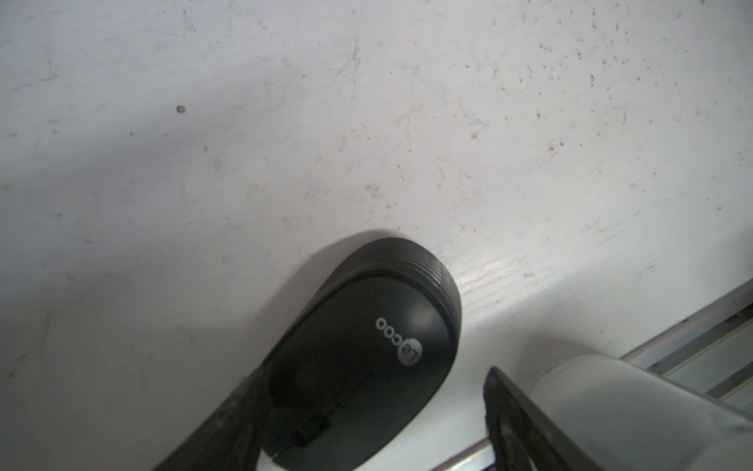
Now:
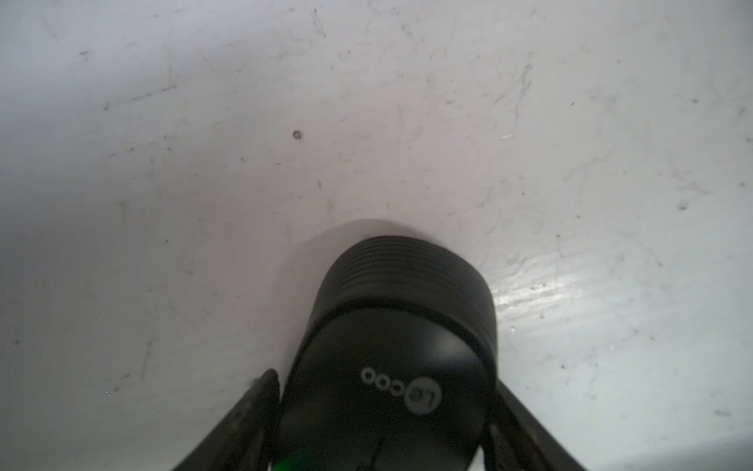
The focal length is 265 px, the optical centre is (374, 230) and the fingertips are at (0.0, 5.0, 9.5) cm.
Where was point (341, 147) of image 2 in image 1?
[221, 116]
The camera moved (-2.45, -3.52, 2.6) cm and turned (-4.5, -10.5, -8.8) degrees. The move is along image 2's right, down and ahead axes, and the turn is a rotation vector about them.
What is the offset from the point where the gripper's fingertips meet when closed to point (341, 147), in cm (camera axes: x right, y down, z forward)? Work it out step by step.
Same point in image 1: (221, 116)
Lens distortion: small
Without the rotation = (221, 116) rotated by (4.5, 10.5, 8.8) degrees = (295, 83)
Parallax in y = 83 - 147 = -64 px
Pixels from centre = 83 - 230 = -147 px
Depth = (focal length * move down - pixels from centre * move ahead) / parallax = (265 * (-3.52) - (-147) * 2.6) / (-64) = (-932.8 - (-382.2)) / (-64) = -550.6 / (-64) = 8.6 cm
Right of the camera: about -1.1 cm
Down from the camera: about -2.5 cm
From the fingertips = (right, down, depth) - fingertips = (-1.1, -2.5, 8.6) - (0.0, 5.0, 9.5) = (-1.1, -7.5, -0.9) cm
Between the fingers? no
